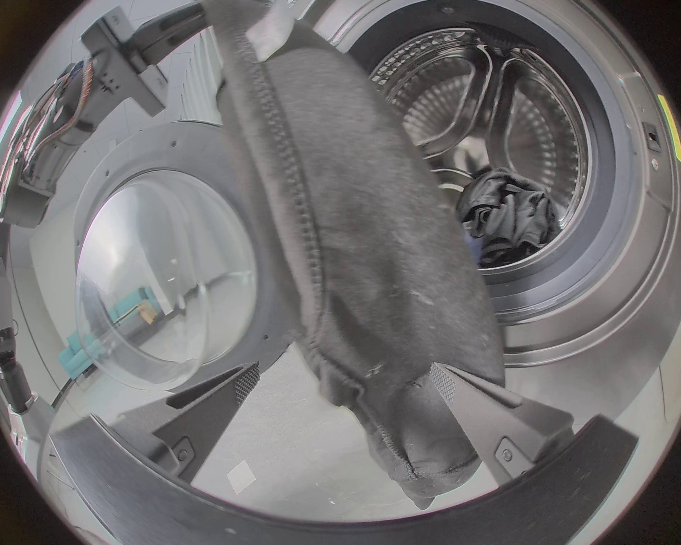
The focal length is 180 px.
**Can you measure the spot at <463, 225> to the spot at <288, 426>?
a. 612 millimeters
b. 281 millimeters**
a

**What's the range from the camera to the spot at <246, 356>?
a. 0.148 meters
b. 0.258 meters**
b

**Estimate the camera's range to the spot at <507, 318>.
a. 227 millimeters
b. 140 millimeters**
b

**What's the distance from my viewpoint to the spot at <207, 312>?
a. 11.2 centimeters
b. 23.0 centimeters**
b

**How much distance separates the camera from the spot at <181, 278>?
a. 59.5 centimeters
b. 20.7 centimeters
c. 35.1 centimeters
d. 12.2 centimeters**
b

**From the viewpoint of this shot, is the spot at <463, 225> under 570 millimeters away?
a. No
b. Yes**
b

